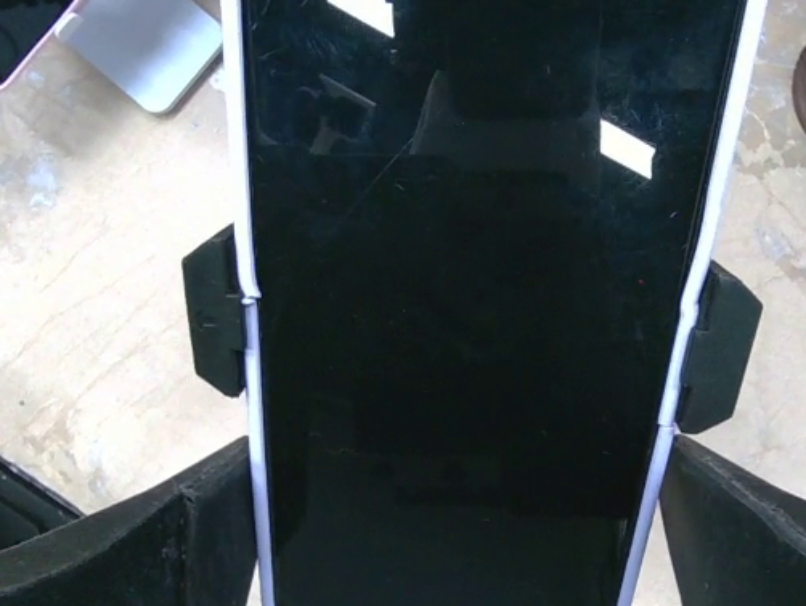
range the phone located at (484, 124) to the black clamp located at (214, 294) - 5.0 centimeters
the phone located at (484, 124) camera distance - 10.1 centimeters
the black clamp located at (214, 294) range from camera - 11.1 centimeters
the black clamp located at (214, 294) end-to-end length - 2.5 centimeters
